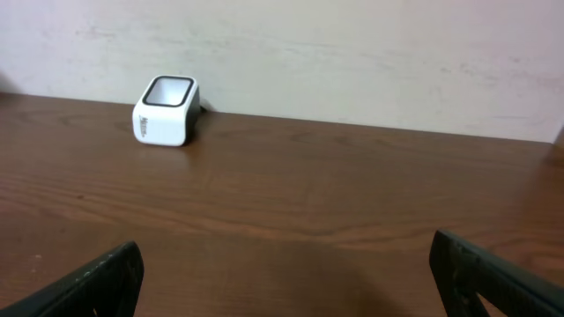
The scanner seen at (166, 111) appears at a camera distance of eighteen inches.
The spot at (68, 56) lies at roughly twenty-three inches from the camera.
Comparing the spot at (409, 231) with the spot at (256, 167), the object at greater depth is the spot at (256, 167).
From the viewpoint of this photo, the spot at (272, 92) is twenty-three inches away.
